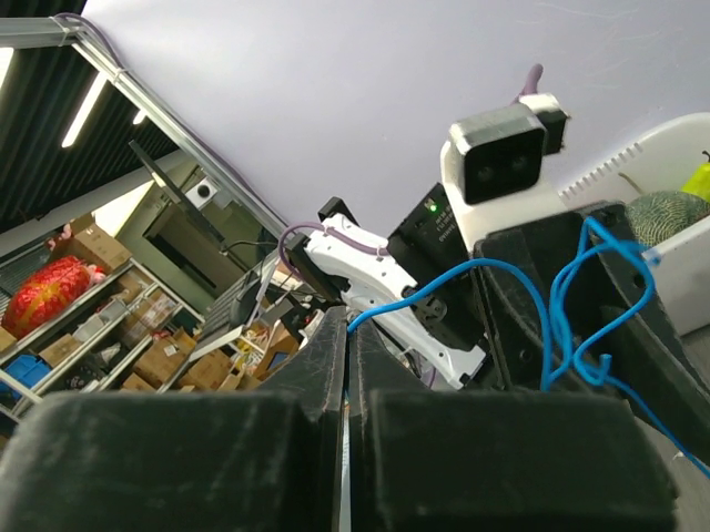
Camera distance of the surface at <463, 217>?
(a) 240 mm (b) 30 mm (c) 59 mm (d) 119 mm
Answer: a
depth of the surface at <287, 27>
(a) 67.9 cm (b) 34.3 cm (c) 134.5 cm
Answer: a
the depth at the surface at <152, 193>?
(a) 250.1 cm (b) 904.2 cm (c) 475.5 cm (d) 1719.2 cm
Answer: c
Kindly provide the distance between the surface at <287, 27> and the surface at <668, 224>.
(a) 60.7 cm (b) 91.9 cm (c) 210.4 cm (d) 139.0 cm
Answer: a
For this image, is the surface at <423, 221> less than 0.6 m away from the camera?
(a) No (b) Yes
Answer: b
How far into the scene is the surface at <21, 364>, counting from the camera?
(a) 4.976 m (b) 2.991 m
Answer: b
